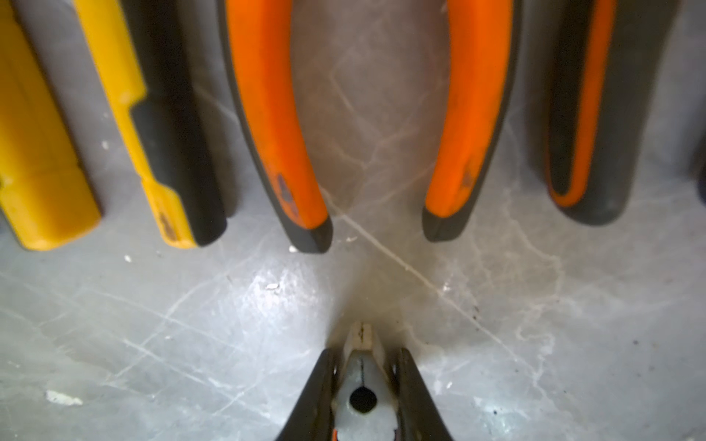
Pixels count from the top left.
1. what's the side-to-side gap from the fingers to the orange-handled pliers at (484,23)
2.2 cm to the right.
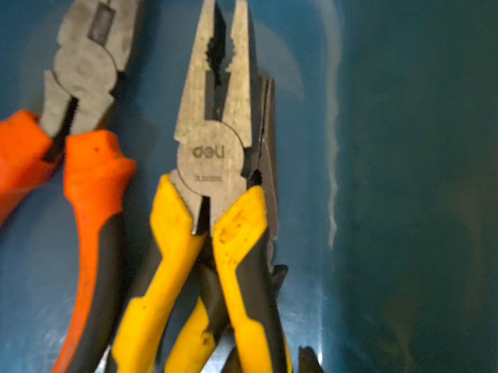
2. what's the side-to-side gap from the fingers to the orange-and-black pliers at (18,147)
7.0 cm to the left.
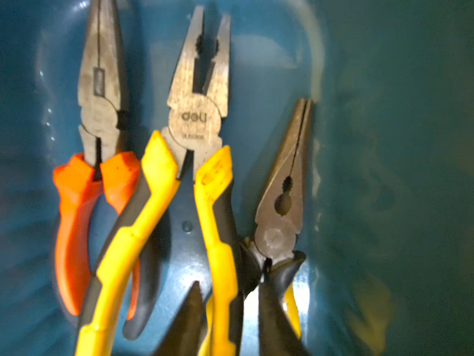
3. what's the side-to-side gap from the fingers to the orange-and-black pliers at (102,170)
5.6 cm to the left.
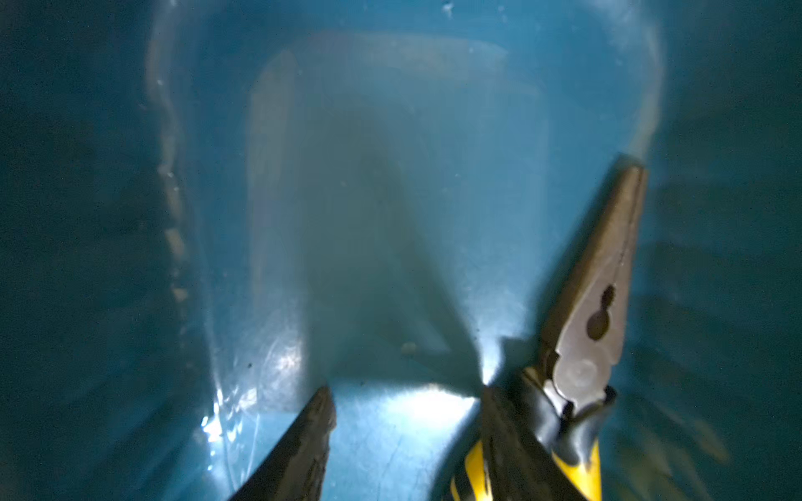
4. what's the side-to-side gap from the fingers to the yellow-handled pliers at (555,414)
5.5 cm to the right.
